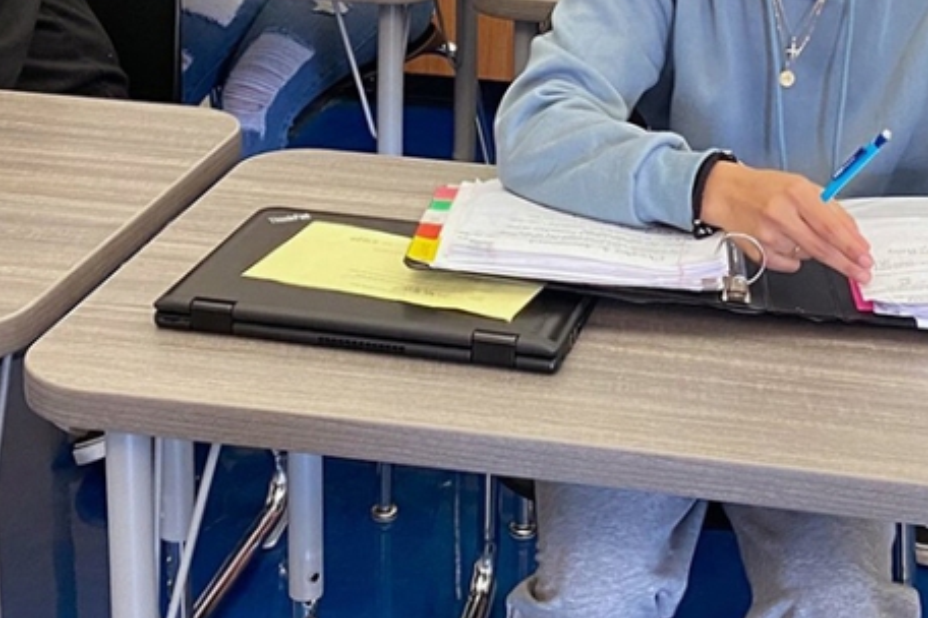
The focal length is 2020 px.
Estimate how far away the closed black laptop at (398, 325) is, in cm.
136.7
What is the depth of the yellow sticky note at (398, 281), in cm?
143.8
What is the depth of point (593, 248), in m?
1.42
